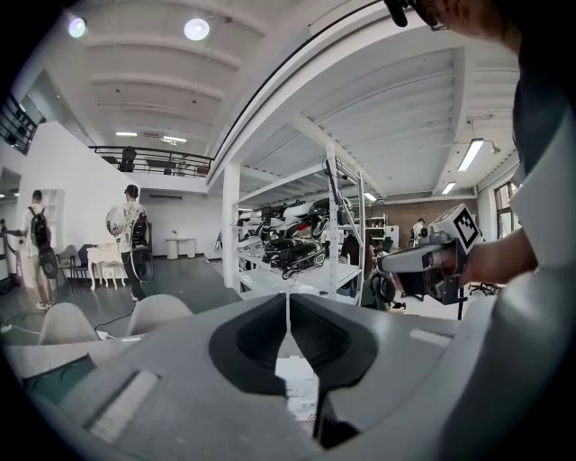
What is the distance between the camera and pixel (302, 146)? 2.32 metres
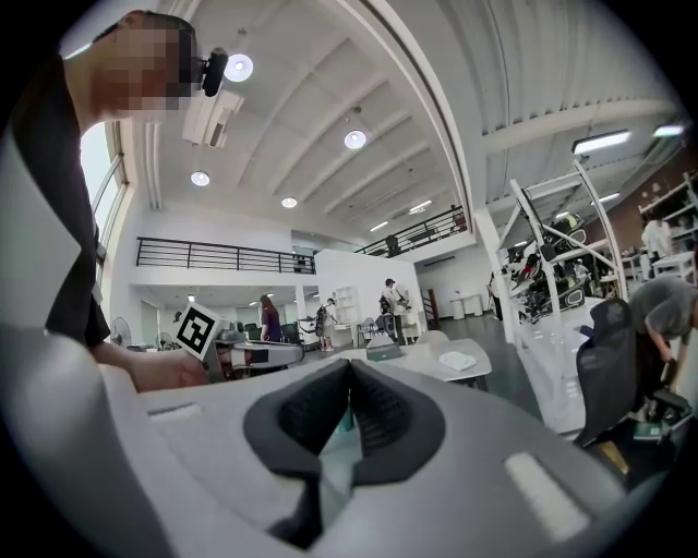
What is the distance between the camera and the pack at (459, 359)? 0.71 metres
